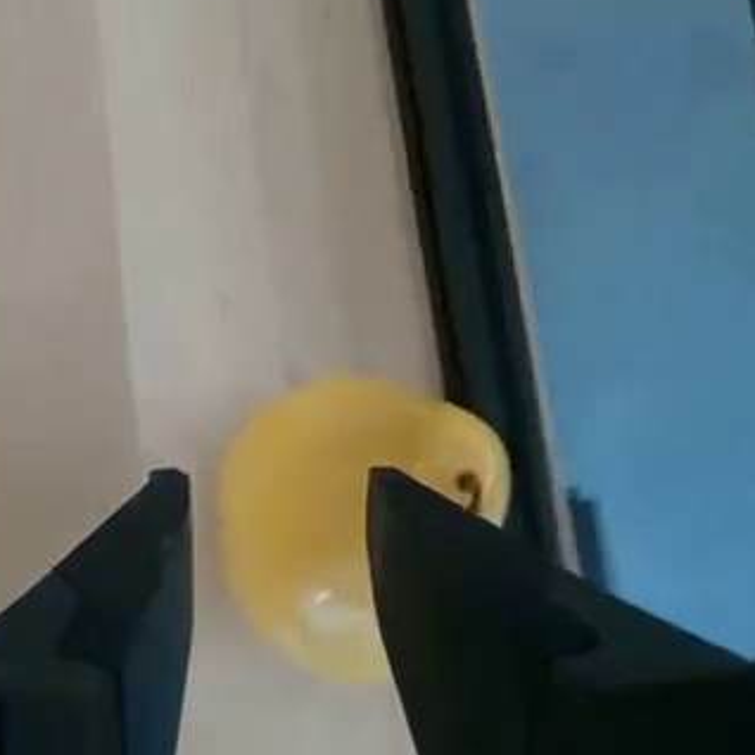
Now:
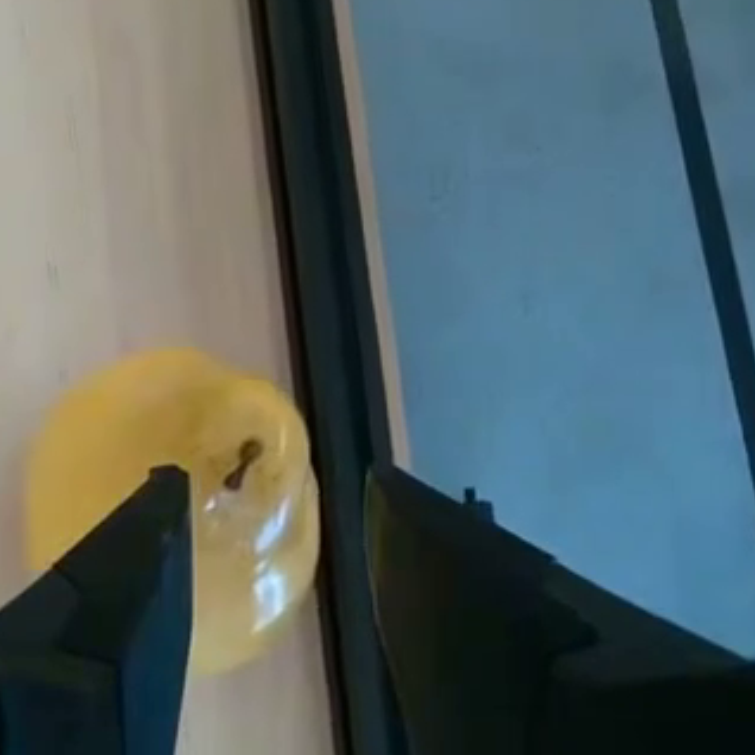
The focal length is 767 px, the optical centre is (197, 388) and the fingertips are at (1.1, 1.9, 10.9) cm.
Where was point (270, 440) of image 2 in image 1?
[482, 472]
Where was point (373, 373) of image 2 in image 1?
[527, 389]
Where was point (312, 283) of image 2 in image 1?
[462, 301]
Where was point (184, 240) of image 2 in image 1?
[338, 265]
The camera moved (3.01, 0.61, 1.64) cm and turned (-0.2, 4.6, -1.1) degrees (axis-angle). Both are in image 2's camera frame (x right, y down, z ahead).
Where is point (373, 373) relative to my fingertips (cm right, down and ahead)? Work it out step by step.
In image 1: (527, 389)
Lens distortion: small
With the camera's turn undone = (527, 389) rotated by (0.2, -4.6, 1.1) degrees = (456, 392)
Shift in x = 456 - 373 = 83 px
Pixels from centre = 456 - 197 = 259 px
Depth = (focal length * move right - pixels from centre * move ahead) / shift = (767 * 3.01 - 259 * 1.64) / 83 = (2308.67 - 424.76) / 83 = 1883.91 / 83 = 22.7 cm
Right of the camera = (x - centre x) * depth / focal length = (373 - 197) * 22.7 / 767 = 5.2 cm
Down from the camera = (y - centre y) * depth / focal length = (373 - 388) * 22.7 / 767 = -0.4 cm
Offset = (right, down, depth) - fingertips = (5.2, -0.4, 22.7) - (1.1, 1.9, 10.9) = (4.1, -2.3, 11.8) cm
Would closing now pinch that exact spot? no
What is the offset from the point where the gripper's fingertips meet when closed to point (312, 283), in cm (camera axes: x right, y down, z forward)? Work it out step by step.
In image 1: (462, 301)
Lens distortion: small
With the camera's turn undone = (462, 301) rotated by (0.2, -4.6, 1.1) degrees = (396, 305)
Shift in x = 396 - 312 = 84 px
Pixels from centre = 396 - 197 = 199 px
Depth = (focal length * move right - pixels from centre * move ahead) / shift = (767 * 3.01 - 199 * 1.64) / 84 = (2308.67 - 326.36) / 84 = 1982.31 / 84 = 23.6 cm
Right of the camera = (x - centre x) * depth / focal length = (312 - 197) * 23.6 / 767 = 3.5 cm
Down from the camera = (y - centre y) * depth / focal length = (283 - 388) * 23.6 / 767 = -3.2 cm
Offset = (right, down, depth) - fingertips = (3.5, -3.2, 23.6) - (1.1, 1.9, 10.9) = (2.4, -5.1, 12.7) cm
Would closing now pinch that exact spot? no
